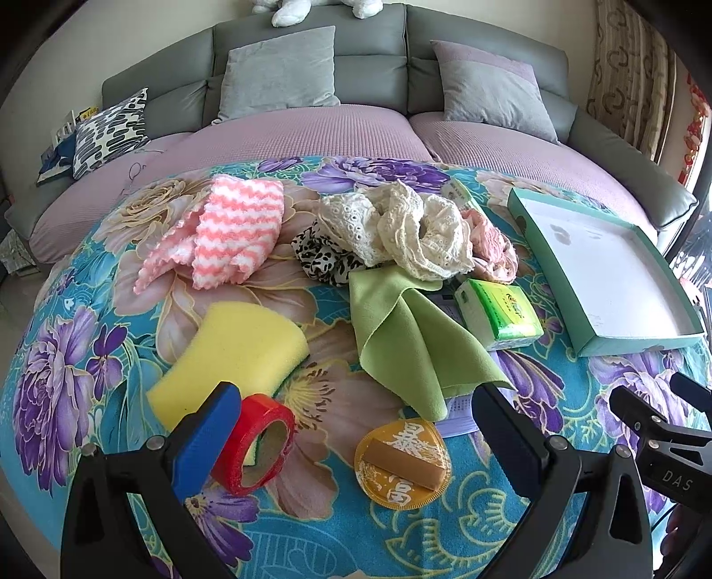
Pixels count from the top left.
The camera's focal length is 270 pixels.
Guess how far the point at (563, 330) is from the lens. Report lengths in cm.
18.7 cm from the camera.
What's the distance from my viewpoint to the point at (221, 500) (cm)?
The point at (221, 500) sits about 11.5 cm away.
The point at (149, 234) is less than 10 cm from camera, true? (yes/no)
no
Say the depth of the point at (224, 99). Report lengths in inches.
Somewhere near 24.3 in.
